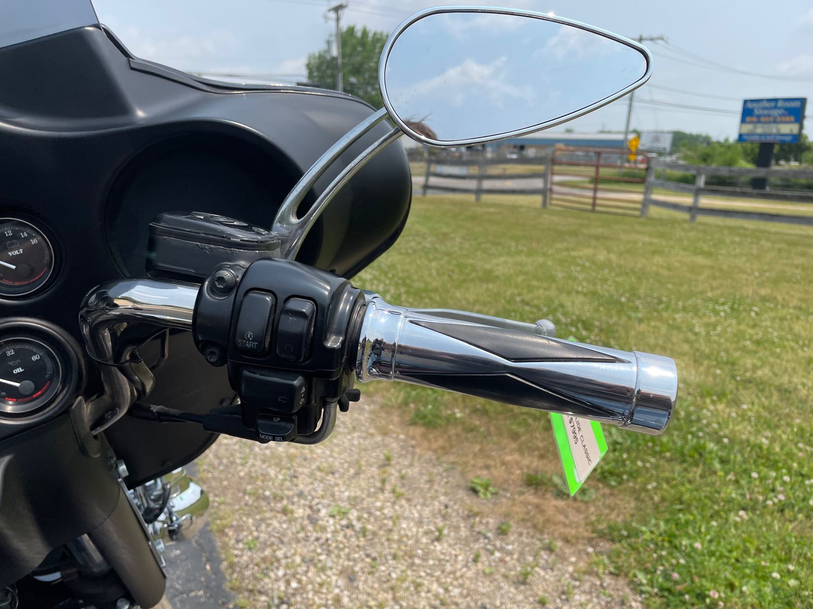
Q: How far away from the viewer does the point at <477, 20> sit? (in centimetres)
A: The depth is 37.2cm.
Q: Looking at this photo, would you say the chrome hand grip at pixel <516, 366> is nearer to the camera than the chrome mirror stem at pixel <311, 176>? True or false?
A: true
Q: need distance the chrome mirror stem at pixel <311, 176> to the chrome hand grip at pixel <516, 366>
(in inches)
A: Approximately 5.3in.
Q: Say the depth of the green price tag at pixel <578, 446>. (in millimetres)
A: Maybe 386mm.
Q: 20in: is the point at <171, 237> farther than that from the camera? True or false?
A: false
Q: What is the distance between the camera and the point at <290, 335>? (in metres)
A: 0.298m from the camera.
